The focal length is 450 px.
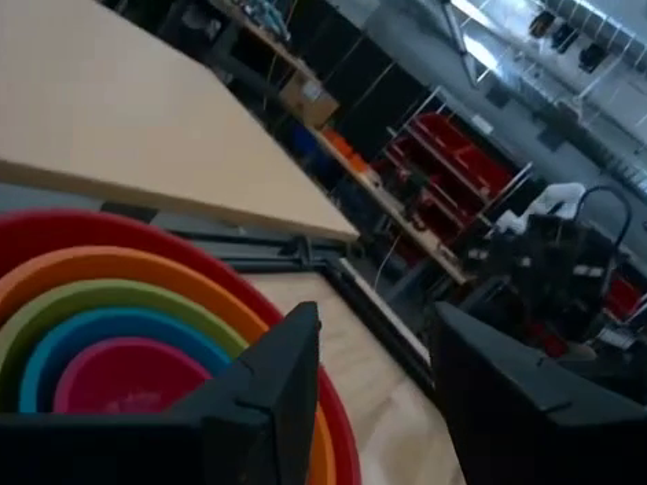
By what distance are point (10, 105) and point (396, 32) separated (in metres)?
5.533

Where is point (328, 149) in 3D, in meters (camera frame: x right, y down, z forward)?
(0.045, -0.720, 3.441)

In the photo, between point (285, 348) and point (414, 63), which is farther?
point (414, 63)

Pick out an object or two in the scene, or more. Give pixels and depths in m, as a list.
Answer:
- magenta-pink bowl [128, 374]: 0.294 m
- blue bowl [103, 326]: 0.289 m
- yellow-green bowl [103, 294]: 0.295 m
- orange bowl [89, 263]: 0.290 m

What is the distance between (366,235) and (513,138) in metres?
2.392

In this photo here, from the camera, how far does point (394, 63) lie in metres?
5.165

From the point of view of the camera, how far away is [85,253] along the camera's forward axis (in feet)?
0.938

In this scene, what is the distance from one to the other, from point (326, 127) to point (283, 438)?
3669 mm

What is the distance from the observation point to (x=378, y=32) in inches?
211.78

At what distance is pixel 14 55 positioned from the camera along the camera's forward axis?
590mm

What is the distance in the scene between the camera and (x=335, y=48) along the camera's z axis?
5302mm

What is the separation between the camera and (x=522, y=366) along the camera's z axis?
0.070 metres

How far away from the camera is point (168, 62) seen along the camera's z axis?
3.872 feet

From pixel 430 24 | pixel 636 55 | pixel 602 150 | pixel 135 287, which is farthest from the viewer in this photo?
pixel 430 24

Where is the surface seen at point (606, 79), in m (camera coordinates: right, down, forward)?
(2.756, -1.593, 4.202)

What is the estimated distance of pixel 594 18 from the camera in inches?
148.37

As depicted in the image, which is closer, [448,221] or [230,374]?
[230,374]

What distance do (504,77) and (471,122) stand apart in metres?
0.616
